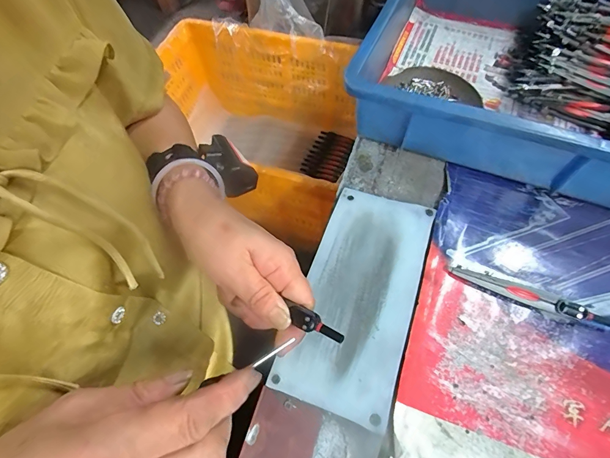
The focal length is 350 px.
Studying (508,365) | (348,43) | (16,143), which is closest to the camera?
(16,143)

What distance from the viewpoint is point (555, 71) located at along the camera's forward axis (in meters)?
0.388

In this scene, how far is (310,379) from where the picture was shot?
274mm

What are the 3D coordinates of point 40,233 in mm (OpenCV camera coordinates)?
(-153, 3, 205)

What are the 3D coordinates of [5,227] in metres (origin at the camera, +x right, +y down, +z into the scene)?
(-0.153, -0.001, 0.182)

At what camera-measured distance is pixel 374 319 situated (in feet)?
0.961

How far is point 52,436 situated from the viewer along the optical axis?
16.3 centimetres

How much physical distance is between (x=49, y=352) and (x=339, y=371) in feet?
0.635

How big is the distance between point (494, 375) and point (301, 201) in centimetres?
39.1

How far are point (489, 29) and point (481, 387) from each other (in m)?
0.452

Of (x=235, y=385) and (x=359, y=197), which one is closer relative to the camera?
(x=235, y=385)

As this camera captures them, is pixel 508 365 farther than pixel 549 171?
No

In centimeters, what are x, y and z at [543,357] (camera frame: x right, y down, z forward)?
(19.0, 10.2, 28.3)

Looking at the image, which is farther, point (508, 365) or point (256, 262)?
point (508, 365)

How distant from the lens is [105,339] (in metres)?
0.246

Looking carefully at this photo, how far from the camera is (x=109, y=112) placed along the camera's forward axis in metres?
0.250

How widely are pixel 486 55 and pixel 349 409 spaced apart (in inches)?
17.88

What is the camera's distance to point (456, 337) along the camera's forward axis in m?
0.291

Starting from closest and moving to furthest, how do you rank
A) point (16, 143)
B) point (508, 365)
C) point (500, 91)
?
point (16, 143)
point (508, 365)
point (500, 91)

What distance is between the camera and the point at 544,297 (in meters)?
0.300

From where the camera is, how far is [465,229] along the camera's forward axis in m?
0.337

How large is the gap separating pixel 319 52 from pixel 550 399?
2.211 ft

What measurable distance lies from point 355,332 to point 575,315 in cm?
18.2
